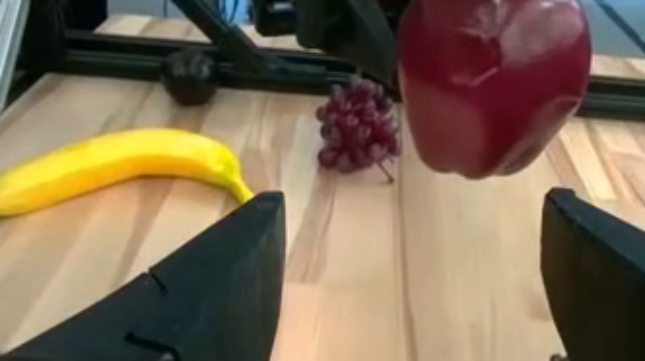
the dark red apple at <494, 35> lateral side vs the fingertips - Right.
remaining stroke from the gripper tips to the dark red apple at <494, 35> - 13.3 centimetres.
